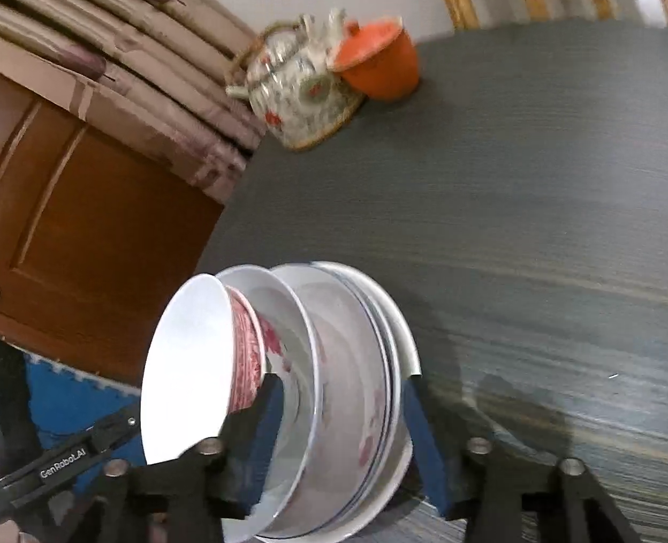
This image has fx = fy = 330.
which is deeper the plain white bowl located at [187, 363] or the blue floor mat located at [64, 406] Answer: the blue floor mat
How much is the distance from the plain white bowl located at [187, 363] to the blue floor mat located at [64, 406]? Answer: 86.8 cm
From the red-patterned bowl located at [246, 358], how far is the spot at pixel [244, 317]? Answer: 1.7 cm
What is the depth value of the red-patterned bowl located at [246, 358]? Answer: 11.3 cm
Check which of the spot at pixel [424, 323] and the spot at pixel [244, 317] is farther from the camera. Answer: the spot at pixel [424, 323]
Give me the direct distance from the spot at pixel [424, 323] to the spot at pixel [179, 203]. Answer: 83.1 cm
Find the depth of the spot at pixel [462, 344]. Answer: 16.3 cm
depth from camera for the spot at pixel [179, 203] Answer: 82.6 cm
